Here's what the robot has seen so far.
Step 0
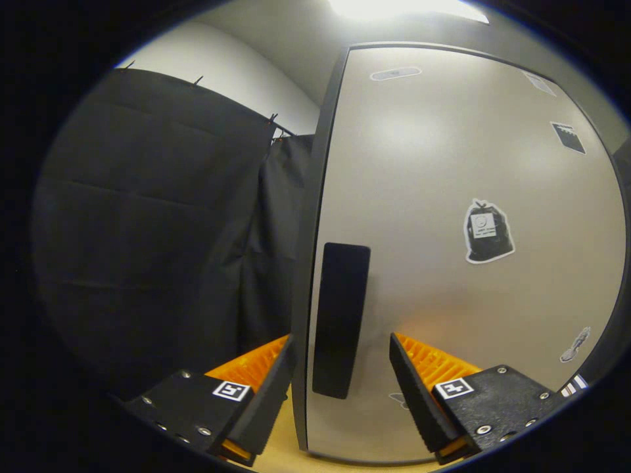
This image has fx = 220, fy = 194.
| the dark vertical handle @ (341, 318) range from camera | 13.0 centimeters |
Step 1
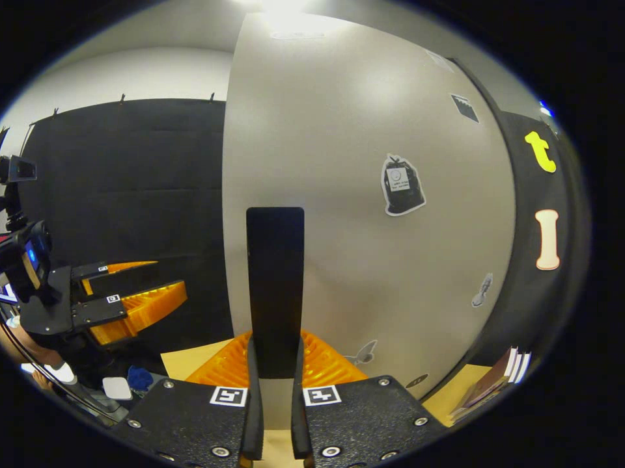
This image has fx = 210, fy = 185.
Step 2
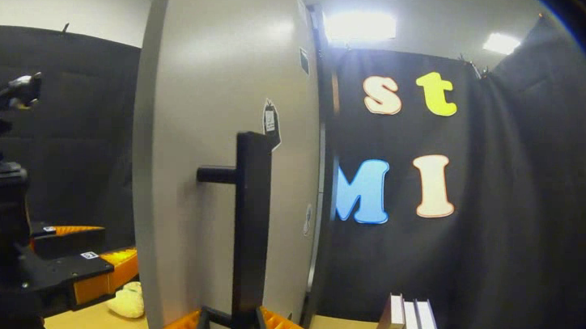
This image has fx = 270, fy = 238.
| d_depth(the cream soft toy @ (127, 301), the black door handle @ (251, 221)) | 35.8 centimeters |
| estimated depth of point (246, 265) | 11.8 centimeters |
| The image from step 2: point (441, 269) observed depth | 80.5 centimeters |
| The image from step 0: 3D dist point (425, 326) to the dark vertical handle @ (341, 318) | 6.8 centimeters |
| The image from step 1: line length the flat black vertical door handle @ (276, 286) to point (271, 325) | 2.9 centimeters |
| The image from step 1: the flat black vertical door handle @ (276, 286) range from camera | 10.6 centimeters |
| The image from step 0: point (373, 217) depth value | 15.7 centimeters |
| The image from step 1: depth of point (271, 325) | 10.9 centimeters |
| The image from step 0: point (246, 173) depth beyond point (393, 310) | 40.7 centimeters |
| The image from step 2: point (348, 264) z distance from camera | 87.1 centimeters |
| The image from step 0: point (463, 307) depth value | 11.9 centimeters |
